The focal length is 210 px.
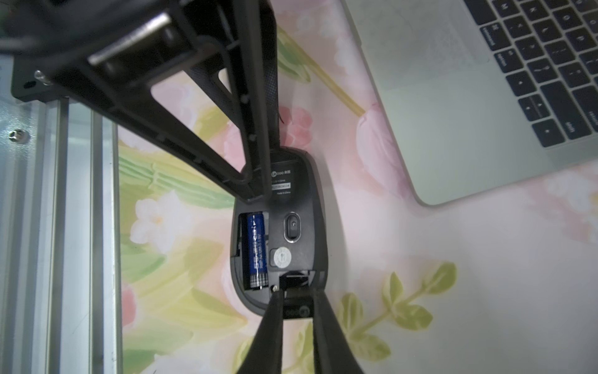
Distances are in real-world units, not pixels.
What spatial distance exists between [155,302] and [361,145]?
0.183 metres

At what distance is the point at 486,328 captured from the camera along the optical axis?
13.2 centimetres

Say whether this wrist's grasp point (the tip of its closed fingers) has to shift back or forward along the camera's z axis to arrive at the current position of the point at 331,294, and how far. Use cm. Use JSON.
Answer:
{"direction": "forward", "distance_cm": 4.6}

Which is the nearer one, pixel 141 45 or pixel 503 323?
pixel 141 45

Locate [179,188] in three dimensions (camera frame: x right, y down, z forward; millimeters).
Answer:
(-91, 4, 163)

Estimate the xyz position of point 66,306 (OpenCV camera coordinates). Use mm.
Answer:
(-164, 83, 150)

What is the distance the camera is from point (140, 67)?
0.214 feet

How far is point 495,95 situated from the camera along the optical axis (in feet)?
0.504

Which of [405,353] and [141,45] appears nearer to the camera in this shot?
[141,45]

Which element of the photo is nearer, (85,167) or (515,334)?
(515,334)

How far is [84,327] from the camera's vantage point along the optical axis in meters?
0.146

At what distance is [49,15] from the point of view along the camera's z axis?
52 millimetres

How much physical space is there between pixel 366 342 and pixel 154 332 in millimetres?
143

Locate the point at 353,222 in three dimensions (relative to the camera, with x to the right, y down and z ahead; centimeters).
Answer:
(4.1, 2.7, 15.0)

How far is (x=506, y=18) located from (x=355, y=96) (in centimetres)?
13.2

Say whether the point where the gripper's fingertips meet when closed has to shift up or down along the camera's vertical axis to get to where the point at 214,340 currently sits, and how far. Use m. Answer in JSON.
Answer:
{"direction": "down", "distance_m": 0.048}

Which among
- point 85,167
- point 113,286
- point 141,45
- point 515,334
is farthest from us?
point 85,167

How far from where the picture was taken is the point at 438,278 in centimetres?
13.9

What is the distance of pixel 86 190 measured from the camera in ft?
0.549

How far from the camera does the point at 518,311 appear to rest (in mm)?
133

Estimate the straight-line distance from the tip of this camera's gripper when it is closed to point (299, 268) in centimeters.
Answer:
1.9

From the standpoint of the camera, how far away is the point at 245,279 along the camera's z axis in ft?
0.394

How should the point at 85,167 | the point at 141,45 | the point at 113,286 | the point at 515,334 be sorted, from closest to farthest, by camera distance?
the point at 141,45, the point at 515,334, the point at 113,286, the point at 85,167

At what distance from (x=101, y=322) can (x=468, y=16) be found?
35.2 centimetres

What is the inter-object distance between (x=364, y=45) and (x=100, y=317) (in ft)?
0.898

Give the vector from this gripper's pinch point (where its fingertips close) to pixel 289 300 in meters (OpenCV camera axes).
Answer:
(-0.004, 0.000, 0.001)

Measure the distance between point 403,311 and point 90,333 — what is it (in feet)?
0.703
